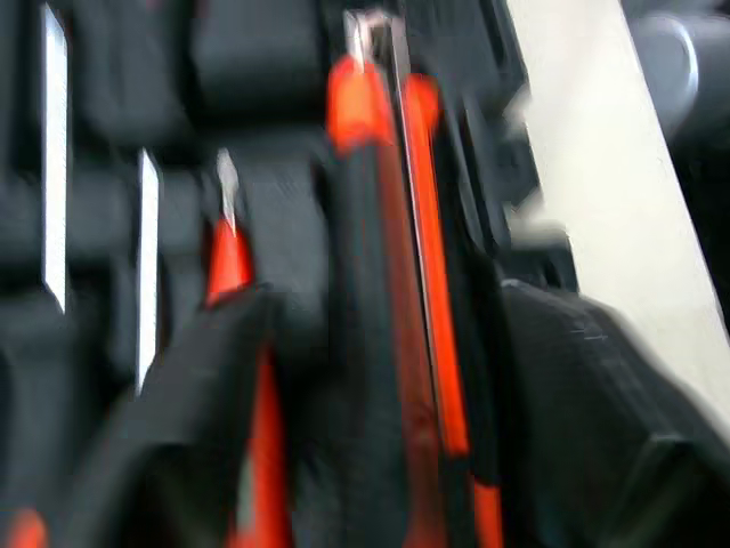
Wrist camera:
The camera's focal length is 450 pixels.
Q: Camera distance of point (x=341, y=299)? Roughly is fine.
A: 9 centimeters
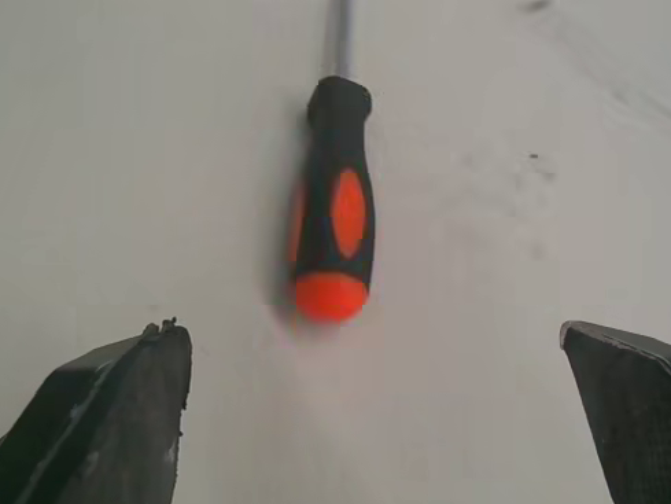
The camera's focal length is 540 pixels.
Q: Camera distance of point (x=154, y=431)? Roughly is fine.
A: 8 centimeters
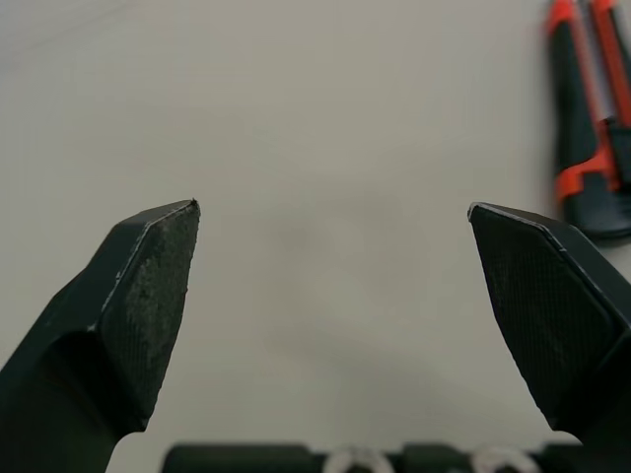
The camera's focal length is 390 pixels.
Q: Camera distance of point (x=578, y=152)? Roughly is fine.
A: 17 centimeters
